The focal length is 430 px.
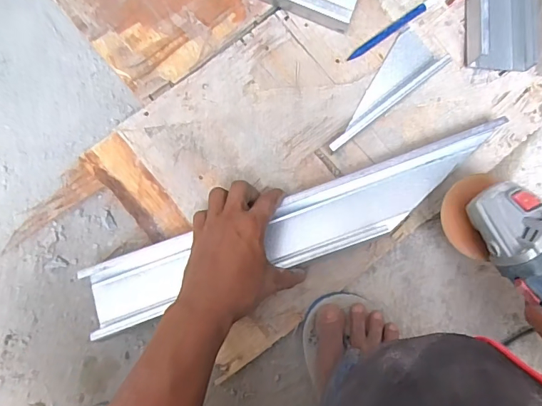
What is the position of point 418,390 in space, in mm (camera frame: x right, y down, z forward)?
(43, 54, 123)

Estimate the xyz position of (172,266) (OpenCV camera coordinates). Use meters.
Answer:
(-0.108, 0.070, 0.489)

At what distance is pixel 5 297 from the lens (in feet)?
1.681

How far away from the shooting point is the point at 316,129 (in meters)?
0.508

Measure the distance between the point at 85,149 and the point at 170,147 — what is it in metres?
0.098

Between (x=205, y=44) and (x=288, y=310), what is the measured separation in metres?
0.323

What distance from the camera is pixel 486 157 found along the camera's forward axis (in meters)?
0.500

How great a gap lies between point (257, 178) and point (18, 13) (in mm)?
347

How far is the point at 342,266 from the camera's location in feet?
1.635

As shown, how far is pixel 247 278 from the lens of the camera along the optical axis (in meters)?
0.384

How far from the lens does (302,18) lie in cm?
51.4

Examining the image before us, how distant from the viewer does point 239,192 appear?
437 millimetres

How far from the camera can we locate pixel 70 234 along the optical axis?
1.700ft

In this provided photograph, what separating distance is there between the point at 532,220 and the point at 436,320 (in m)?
0.184

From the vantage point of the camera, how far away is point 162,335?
13.44 inches

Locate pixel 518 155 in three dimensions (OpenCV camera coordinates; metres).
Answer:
(0.305, -0.059, 0.520)

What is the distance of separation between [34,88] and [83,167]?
12.0 cm

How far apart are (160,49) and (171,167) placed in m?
0.136
